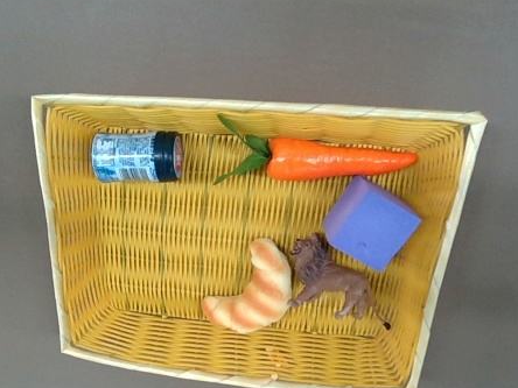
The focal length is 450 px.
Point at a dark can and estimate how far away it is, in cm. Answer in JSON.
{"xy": [152, 156], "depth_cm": 41.6}
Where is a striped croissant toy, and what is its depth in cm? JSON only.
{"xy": [250, 311], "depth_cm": 48.6}
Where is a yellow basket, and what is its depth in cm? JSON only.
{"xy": [141, 249], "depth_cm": 50.8}
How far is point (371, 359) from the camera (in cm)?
49.9
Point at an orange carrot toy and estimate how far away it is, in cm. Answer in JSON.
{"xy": [294, 160], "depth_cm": 41.9}
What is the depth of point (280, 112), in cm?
38.0
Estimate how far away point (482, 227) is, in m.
0.461
